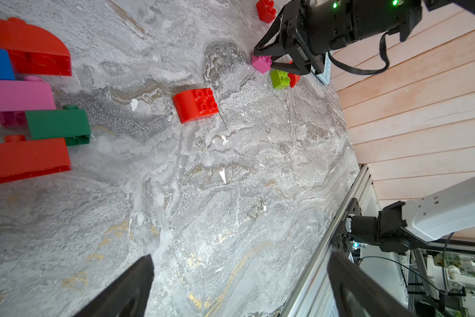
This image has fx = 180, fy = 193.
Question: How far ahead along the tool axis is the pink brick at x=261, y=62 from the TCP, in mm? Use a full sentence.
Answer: Projected onto the approach axis, the distance from the fingertips to the pink brick at x=261, y=62 comes to 298 millimetres.

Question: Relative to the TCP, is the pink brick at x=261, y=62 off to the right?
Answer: Yes

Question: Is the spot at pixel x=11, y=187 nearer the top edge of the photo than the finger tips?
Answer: Yes.

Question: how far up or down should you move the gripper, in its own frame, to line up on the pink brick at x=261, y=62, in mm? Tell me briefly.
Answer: Move 84 millimetres up.

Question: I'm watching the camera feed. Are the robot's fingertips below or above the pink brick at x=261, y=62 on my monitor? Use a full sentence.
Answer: In the camera image, the robot's fingertips are below the pink brick at x=261, y=62.

